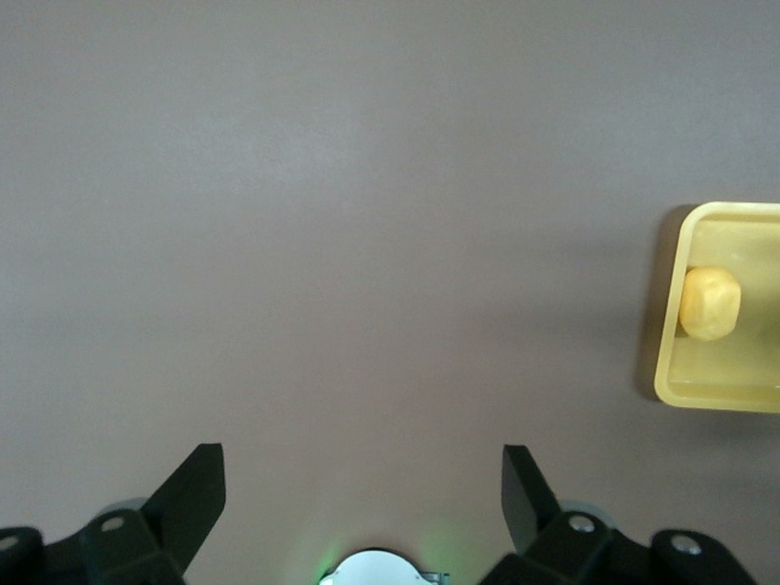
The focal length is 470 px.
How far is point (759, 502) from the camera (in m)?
0.642
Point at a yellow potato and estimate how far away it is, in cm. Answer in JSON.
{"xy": [711, 301], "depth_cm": 55.9}
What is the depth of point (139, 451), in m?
0.726
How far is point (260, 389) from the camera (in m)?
0.682
